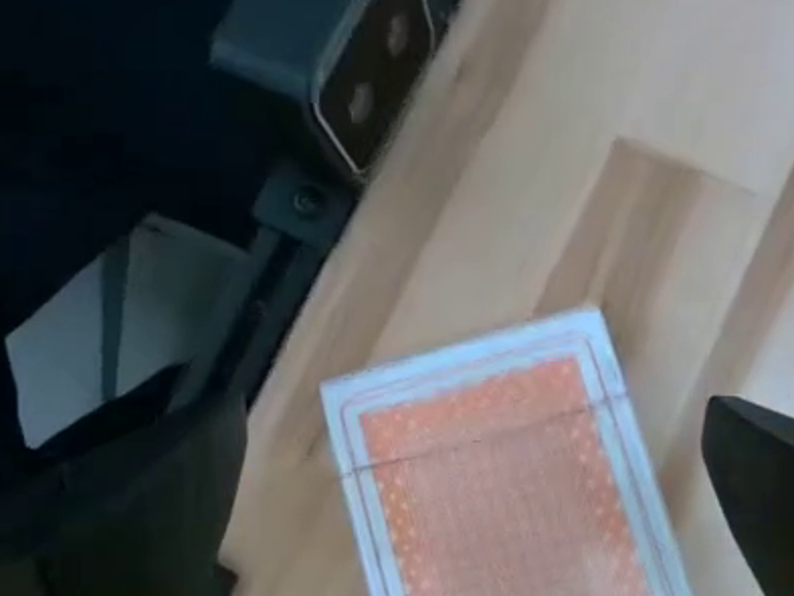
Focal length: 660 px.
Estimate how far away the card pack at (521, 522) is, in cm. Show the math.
Physical size ≈ 6.7 cm
Endpoints: (362, 568), (655, 484)
Size in pixels = √((655 - 362)² + (568 - 484)²) = 305 px
Distance = focal length · physical size / size in pixels = 660 · 6.7 / 305 = 14.5 cm
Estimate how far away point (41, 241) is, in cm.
46.6
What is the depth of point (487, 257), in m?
0.173
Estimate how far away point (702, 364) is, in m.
0.162
